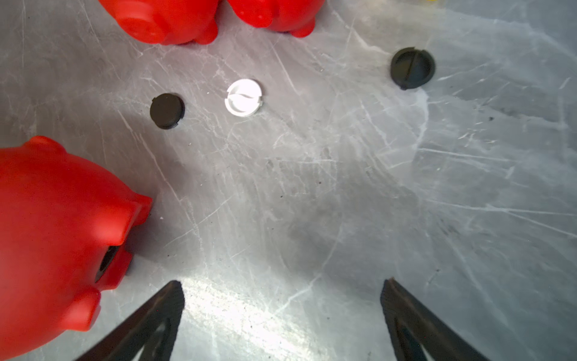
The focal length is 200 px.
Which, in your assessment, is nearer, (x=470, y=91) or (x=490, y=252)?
(x=490, y=252)

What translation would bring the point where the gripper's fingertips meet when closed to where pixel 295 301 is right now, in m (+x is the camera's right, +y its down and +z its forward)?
(0.010, 0.041, 0.064)

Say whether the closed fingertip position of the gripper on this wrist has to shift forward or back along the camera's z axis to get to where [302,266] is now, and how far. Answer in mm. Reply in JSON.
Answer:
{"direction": "forward", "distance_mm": 68}

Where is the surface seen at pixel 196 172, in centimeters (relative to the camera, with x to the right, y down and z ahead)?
(-8.2, -0.4, 19.3)

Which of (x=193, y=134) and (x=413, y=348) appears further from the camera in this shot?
(x=193, y=134)

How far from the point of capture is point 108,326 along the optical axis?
0.177m

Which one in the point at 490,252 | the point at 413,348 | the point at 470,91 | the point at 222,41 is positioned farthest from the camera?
the point at 222,41

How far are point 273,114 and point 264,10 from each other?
0.073 metres

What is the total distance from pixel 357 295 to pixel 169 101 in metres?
0.236

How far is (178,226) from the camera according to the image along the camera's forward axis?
18.5 centimetres

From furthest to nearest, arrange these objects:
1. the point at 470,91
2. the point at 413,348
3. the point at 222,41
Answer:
the point at 222,41
the point at 470,91
the point at 413,348

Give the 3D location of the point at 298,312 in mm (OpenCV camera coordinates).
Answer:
(13, 99, 158)

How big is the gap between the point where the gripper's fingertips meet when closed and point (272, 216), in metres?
0.082

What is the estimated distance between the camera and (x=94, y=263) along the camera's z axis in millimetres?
134

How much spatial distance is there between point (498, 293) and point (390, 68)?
0.182 m

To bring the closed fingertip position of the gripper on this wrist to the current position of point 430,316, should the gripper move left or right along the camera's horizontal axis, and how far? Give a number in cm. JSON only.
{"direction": "right", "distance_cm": 5.1}

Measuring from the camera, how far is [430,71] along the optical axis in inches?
6.75

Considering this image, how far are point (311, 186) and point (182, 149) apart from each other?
129 mm

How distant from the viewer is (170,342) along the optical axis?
85 millimetres

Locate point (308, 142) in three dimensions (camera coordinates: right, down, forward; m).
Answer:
(0.024, -0.029, 0.182)

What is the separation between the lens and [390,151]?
171 mm

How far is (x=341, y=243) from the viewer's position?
163 mm

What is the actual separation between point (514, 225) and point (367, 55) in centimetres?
17.1

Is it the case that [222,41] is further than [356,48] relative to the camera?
Yes

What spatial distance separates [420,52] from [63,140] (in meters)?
0.371

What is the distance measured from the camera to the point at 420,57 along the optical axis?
176 millimetres

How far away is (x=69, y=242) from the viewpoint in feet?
0.393
